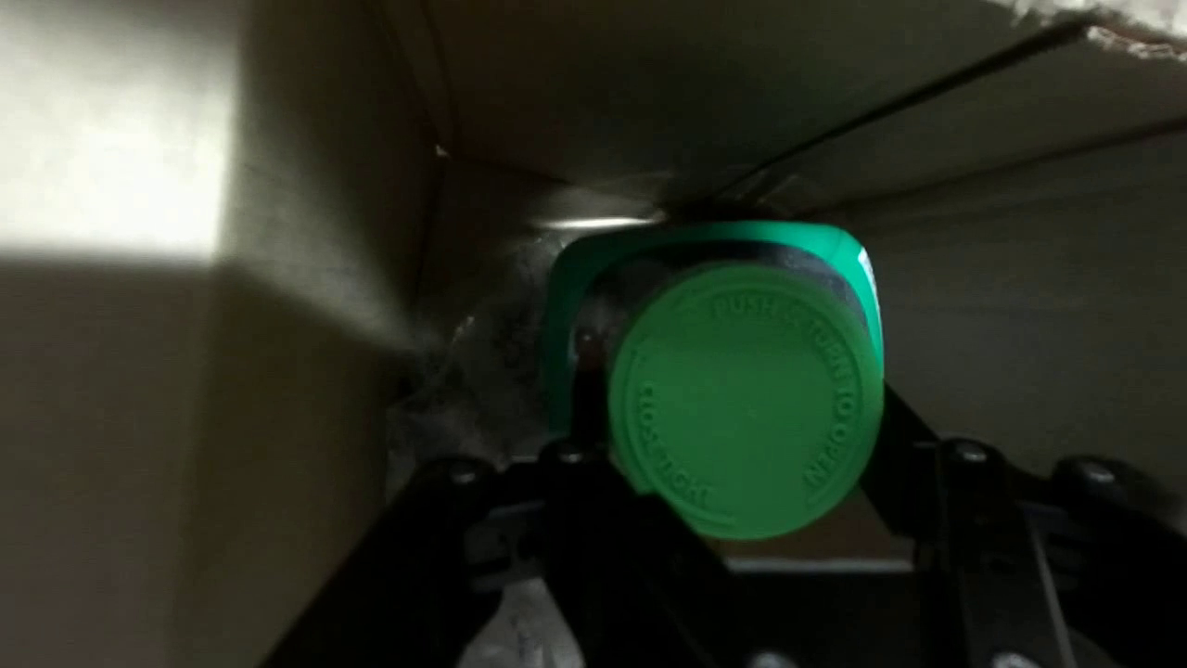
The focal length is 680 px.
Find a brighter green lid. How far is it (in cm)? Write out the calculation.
Position in the image: (747, 369)
Edges: (634, 320), (857, 477)
Span in the image = √((857 − 634)² + (477 − 320)²) = 273 px
Real span ≈ 5.7 cm
Depth = focal length × real span / span in the image = 680 × 5.7 / 273 = 14.2 cm
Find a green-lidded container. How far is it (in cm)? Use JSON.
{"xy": [727, 307], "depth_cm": 13.6}
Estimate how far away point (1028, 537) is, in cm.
9.3
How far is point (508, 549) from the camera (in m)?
0.116
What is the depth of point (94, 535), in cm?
9.2
